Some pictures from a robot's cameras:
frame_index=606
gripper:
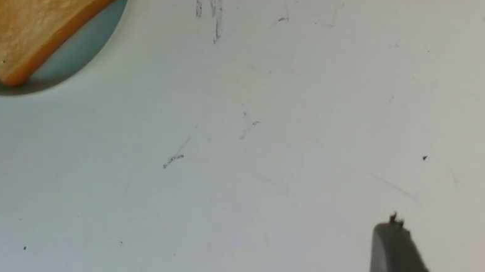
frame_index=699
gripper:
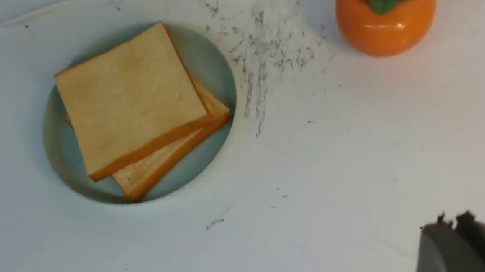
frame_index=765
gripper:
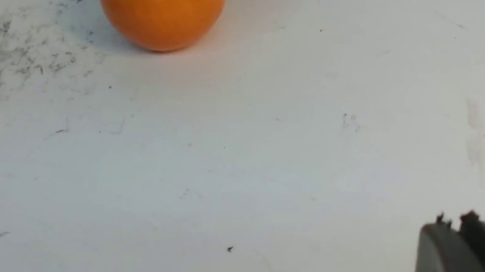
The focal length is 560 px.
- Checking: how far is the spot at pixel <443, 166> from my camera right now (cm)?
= 29.2
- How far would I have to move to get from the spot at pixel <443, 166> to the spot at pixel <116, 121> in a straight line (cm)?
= 18.0
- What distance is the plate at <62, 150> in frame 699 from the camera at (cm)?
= 52.1
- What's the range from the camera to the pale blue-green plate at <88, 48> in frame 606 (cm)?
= 40.2
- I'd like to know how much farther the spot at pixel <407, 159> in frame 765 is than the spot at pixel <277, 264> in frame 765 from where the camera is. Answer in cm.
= 4.3
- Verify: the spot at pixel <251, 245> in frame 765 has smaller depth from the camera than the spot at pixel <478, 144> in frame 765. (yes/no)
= yes
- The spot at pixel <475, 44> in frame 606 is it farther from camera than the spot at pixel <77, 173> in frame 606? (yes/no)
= no
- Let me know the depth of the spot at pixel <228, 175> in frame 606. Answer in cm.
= 38.0
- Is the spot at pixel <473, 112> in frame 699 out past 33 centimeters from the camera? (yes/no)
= yes
